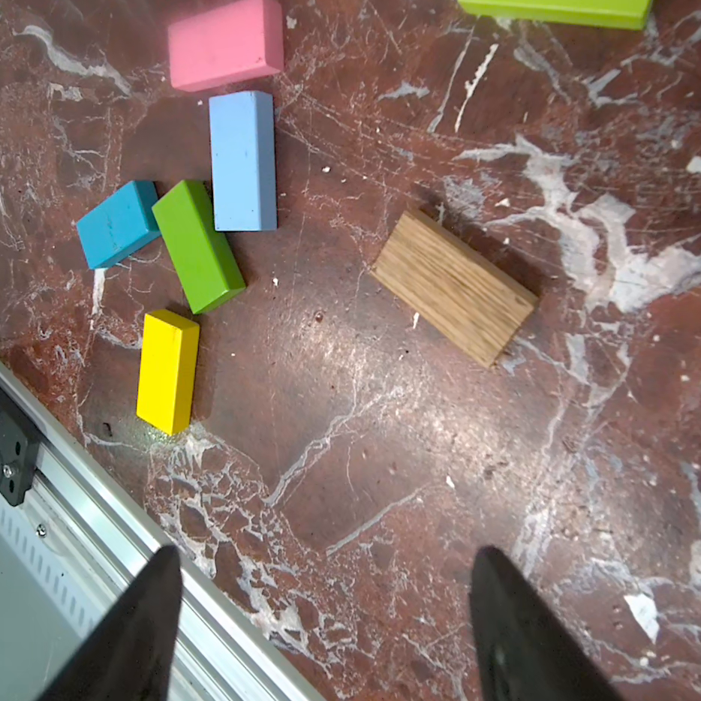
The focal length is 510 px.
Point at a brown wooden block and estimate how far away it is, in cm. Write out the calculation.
Position in the image: (468, 299)
Opposite edges: (387, 240), (513, 334)
Size in the image = sqrt((513 - 387)**2 + (334 - 240)**2) = 157 px
Real size ~ 5.8 cm
Depth = focal length * real size / size in the image = 510 * 5.8 / 157 = 18.8 cm
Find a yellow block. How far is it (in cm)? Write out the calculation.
Position in the image: (168, 336)
Opposite edges: (162, 430), (172, 312)
Size in the image = sqrt((172 - 162)**2 + (430 - 312)**2) = 118 px
Real size ~ 6.4 cm
Depth = focal length * real size / size in the image = 510 * 6.4 / 118 = 27.7 cm
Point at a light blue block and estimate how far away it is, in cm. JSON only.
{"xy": [243, 114], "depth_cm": 23.7}
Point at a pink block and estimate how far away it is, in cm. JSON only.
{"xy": [223, 42], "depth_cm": 23.7}
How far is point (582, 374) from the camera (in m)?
0.19
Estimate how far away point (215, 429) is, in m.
0.29
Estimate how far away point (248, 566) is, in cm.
28.7
